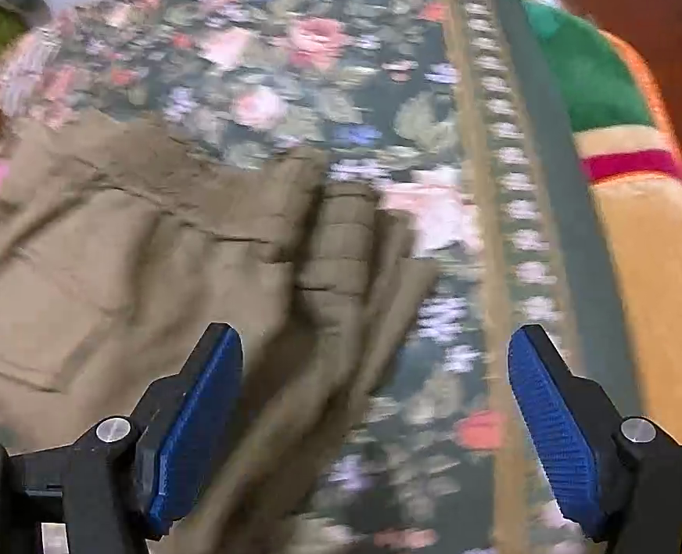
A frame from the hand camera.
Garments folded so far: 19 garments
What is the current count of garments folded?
So far, 19 garments have been folded.
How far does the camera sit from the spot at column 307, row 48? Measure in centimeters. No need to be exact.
About 32 cm.
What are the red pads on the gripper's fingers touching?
Nothing; the pads are blue, not red.
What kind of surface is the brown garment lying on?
A dark green floral fabric
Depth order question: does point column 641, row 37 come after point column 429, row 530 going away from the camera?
Yes.
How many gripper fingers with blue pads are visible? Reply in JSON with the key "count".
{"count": 2}
